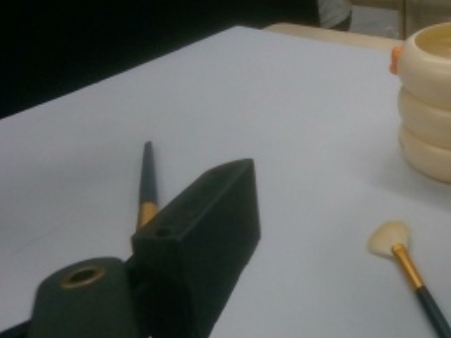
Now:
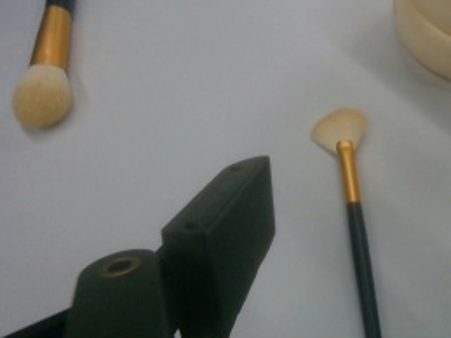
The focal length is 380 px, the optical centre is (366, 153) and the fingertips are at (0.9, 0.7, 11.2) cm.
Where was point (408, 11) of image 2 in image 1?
[413, 142]
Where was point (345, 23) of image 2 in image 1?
[365, 165]
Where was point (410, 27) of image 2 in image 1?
[417, 153]
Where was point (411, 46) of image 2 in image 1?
[422, 167]
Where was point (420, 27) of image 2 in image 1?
[426, 151]
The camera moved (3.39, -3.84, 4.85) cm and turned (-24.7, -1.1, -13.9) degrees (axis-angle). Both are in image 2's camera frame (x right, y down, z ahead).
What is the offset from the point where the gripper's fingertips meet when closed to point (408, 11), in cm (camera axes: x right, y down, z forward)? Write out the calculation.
In image 1: (413, 142)
Lens distortion: small
With the camera's turn undone = (413, 142) rotated by (24.7, 1.1, 13.9) degrees = (449, -19)
Shift in x = 449 - 408 = 41 px
Pixels from centre = 449 - 366 = 83 px
Depth = (focal length * move right - pixels from centre * move ahead) / shift = (380 * 3.39 - 83 * 4.85) / 41 = (1288.2 - 402.55) / 41 = 885.65 / 41 = 21.6 cm
Right of the camera = (x - centre x) * depth / focal length = (408 - 366) * 21.6 / 380 = 2.4 cm
Down from the camera = (y - centre y) * depth / focal length = (11 - 153) * 21.6 / 380 = -8.1 cm
Offset = (right, down, depth) - fingertips = (2.4, -8.1, 21.6) - (0.9, 0.7, 11.2) = (1.5, -8.8, 10.4) cm
Would closing now pinch that exact spot? no
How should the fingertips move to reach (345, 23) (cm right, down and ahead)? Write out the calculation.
In image 1: (365, 165)
Lens distortion: small
With the camera's turn undone = (365, 165) rotated by (24.7, 1.1, 13.9) degrees = (391, -5)
Shift in x = 391 - 345 = 46 px
Pixels from centre = 391 - 366 = 25 px
Depth = (focal length * move right - pixels from centre * move ahead) / shift = (380 * 3.39 - 25 * 4.85) / 46 = (1288.2 - 121.25) / 46 = 1166.95 / 46 = 25.4 cm
Right of the camera = (x - centre x) * depth / focal length = (345 - 366) * 25.4 / 380 = -1.4 cm
Down from the camera = (y - centre y) * depth / focal length = (23 - 153) * 25.4 / 380 = -8.7 cm
Offset = (right, down, depth) - fingertips = (-1.4, -8.7, 25.4) - (0.9, 0.7, 11.2) = (-2.3, -9.4, 14.2) cm
Would closing now pinch that exact spot? no
